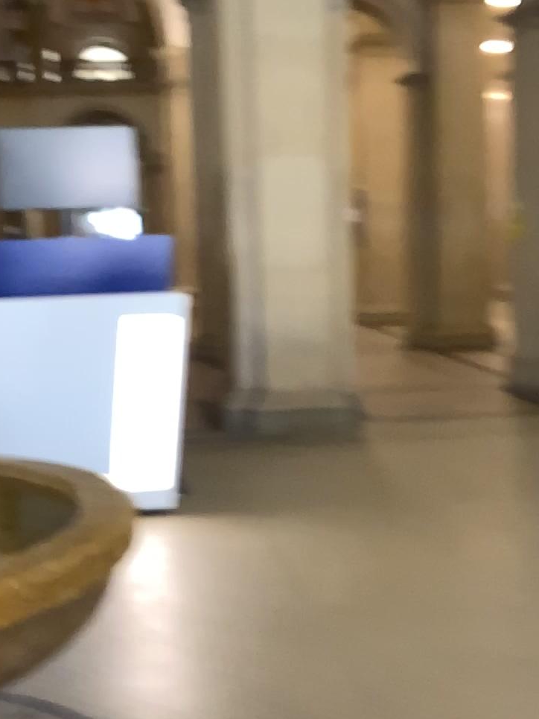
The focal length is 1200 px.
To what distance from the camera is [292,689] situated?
12.4 feet

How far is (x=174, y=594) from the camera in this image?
4.77 meters

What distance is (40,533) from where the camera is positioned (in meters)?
3.11

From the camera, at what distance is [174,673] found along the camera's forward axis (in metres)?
3.95
